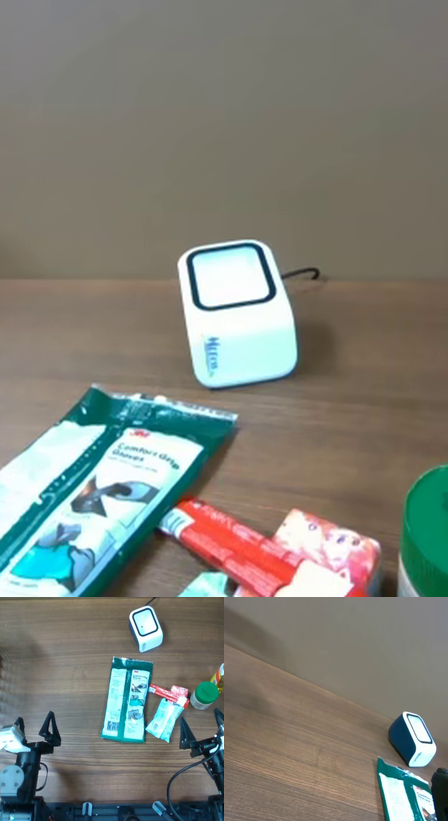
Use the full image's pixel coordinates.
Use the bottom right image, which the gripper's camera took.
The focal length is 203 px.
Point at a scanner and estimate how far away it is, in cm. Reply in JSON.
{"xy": [412, 739], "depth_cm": 47.6}
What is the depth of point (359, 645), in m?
0.57
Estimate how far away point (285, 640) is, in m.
0.56
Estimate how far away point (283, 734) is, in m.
0.37
